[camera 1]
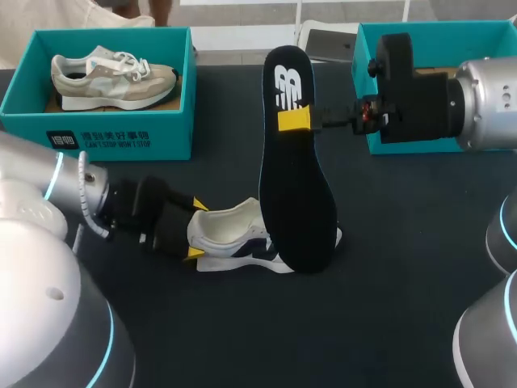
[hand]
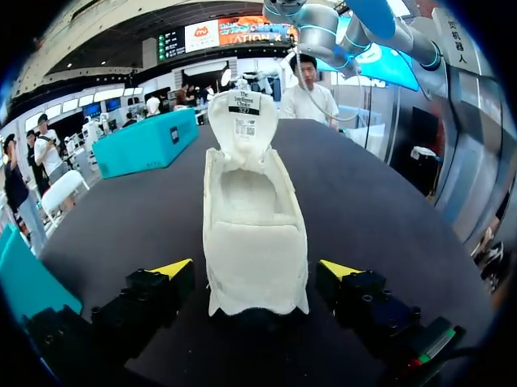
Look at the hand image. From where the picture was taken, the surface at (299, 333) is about 11.3 centimeters away.
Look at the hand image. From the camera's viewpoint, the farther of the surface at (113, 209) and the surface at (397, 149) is the surface at (397, 149).
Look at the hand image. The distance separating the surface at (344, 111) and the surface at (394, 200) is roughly 256.5 centimeters.
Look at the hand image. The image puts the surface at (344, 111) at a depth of 220.4 centimeters.
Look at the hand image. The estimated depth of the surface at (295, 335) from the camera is 11.2 centimeters.
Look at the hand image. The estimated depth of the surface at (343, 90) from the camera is 317.9 centimeters.
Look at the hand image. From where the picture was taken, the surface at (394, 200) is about 26.2 centimeters away.
